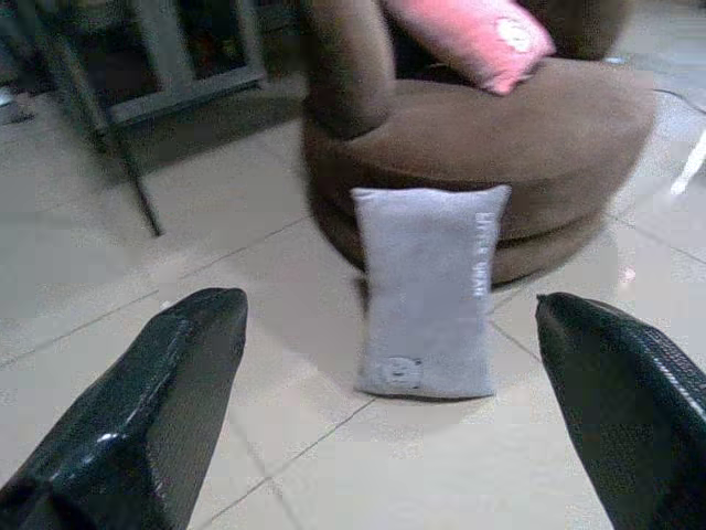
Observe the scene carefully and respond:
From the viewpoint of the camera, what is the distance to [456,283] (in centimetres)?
78.2

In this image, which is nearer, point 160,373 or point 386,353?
point 160,373

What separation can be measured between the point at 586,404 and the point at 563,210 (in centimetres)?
90.4

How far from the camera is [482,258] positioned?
2.595 ft

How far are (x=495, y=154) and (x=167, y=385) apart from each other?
0.83 meters

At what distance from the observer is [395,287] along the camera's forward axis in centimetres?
80.1

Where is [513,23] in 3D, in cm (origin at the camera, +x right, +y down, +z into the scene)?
(31.3, -48.3, 89.7)

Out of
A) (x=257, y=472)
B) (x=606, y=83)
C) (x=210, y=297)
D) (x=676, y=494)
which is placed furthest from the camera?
(x=606, y=83)

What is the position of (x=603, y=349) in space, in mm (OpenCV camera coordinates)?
(43, 14, 78)

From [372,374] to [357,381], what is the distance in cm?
5.9

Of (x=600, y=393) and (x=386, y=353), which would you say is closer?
(x=600, y=393)

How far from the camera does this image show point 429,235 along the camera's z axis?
77.5 centimetres

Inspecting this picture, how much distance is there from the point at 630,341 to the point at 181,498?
0.08m

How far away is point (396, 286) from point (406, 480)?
1.081 ft

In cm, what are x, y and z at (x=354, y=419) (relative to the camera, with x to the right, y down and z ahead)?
(-0.4, 28.6, 84.3)

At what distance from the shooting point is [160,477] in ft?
0.21

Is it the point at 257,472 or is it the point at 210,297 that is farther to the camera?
the point at 257,472

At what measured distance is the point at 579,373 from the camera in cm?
8.6

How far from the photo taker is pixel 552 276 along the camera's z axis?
1090 millimetres

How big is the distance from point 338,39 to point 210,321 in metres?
0.83

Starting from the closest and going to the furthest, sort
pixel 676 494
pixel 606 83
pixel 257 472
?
pixel 676 494 < pixel 257 472 < pixel 606 83

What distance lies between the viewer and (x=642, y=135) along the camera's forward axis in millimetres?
912

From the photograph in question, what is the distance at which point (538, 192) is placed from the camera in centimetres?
84.3
